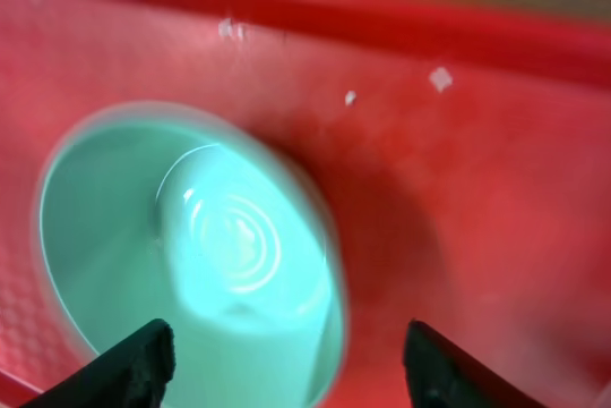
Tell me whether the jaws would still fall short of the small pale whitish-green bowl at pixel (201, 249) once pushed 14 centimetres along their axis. nope
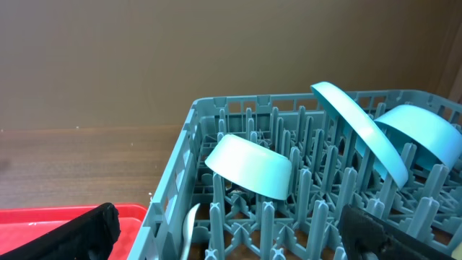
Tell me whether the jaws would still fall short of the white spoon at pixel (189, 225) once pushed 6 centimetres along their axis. yep
